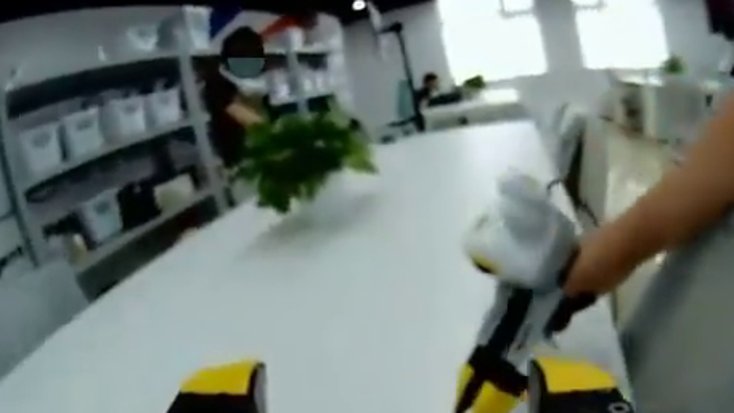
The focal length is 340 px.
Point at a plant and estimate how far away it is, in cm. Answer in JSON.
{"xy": [291, 155], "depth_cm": 77.1}
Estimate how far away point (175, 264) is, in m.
0.849
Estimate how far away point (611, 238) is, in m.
0.236
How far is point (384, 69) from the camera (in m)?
4.893
